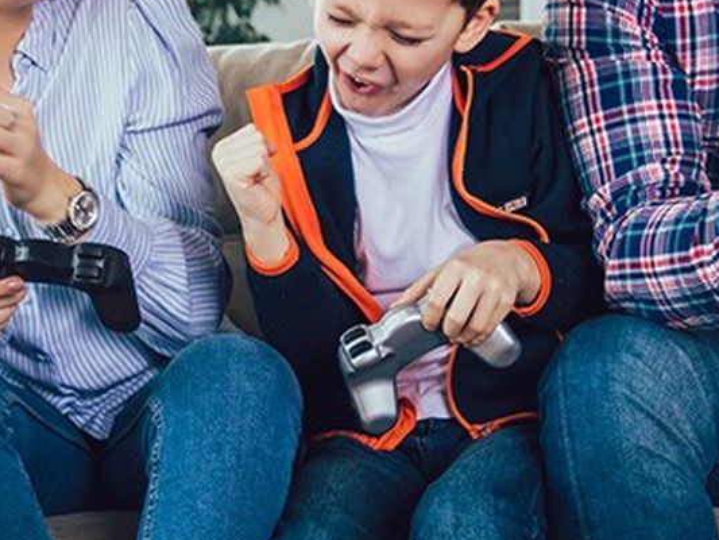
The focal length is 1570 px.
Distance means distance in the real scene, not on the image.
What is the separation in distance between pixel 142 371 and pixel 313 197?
0.83 feet

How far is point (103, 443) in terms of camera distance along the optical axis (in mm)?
1589

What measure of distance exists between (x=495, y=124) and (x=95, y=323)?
45 cm

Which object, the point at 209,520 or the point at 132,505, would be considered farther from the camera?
the point at 132,505

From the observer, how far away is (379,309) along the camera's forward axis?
4.98 ft

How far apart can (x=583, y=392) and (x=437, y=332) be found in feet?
0.52

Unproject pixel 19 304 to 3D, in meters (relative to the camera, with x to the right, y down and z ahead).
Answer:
(-0.33, 0.03, 1.52)

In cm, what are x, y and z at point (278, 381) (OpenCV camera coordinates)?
(-7, 10, 138)

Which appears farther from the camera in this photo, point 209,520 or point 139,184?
point 139,184

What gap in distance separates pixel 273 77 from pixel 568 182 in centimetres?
57

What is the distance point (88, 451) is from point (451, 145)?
47cm

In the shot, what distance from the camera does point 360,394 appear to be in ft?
4.73

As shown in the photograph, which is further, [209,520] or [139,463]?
[139,463]

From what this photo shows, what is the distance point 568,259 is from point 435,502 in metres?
0.29

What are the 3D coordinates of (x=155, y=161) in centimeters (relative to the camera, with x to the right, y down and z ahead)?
(-21, -11, 162)

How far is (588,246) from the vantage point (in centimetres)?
156

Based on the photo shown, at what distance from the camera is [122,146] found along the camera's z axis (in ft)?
5.38

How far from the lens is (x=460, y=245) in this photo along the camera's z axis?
155cm

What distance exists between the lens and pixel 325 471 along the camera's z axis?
1.45 metres

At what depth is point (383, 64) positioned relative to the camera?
1.47m

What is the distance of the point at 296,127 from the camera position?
157 cm
